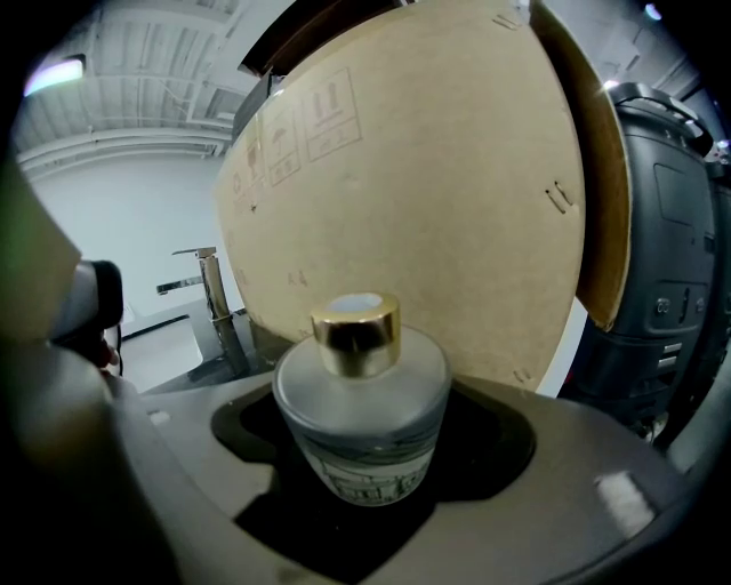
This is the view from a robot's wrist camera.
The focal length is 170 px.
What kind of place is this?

It's an indoor room with a white wall and a white ceiling with exposed pipes.

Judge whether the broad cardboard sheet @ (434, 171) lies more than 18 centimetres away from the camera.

Nope

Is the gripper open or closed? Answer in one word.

Unclear

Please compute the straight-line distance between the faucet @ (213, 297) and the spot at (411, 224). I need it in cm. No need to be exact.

roughly 43 centimetres

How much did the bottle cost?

Can't tell from the photo.

